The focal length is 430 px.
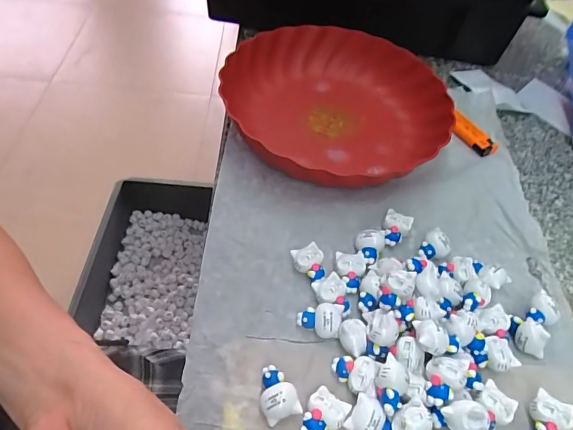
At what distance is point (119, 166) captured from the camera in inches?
62.88

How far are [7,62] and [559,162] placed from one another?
186.9 centimetres

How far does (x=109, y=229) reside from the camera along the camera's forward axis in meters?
1.124

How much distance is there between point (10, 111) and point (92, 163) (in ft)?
1.189

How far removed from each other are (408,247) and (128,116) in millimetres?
1467

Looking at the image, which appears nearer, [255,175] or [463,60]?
[255,175]

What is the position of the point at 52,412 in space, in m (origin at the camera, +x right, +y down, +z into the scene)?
(-0.114, 0.096, 0.209)

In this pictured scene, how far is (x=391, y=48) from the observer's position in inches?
21.14

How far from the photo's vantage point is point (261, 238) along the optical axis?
1.259ft

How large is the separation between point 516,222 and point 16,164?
1.687 metres

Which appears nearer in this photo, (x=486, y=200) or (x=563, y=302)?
(x=563, y=302)

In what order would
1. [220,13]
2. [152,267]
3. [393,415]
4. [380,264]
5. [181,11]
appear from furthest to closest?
[181,11] > [152,267] > [220,13] > [380,264] > [393,415]

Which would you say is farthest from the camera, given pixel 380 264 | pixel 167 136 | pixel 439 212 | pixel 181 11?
pixel 181 11

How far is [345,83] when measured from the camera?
54.2cm

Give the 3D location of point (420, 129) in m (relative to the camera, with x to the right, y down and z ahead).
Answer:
(0.149, -0.095, 0.480)

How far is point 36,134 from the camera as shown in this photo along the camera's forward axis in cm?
158.3

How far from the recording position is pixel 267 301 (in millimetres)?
348

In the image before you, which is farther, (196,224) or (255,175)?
(196,224)

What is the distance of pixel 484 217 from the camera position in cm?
41.9

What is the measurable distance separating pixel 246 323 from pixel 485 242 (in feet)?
0.785

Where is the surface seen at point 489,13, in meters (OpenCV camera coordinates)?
(0.263, -0.261, 0.559)

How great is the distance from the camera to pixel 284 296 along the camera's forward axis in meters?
0.354

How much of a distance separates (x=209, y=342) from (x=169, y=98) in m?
1.450
